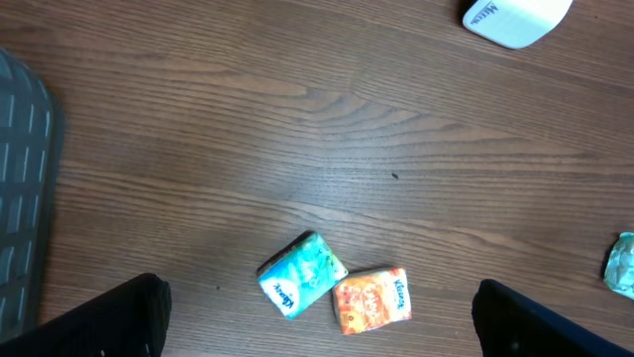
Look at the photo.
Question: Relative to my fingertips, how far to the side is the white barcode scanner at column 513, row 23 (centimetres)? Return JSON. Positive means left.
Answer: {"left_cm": -21.2}

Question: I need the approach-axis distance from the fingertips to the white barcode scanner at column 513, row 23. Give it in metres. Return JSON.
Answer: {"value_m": 0.314}

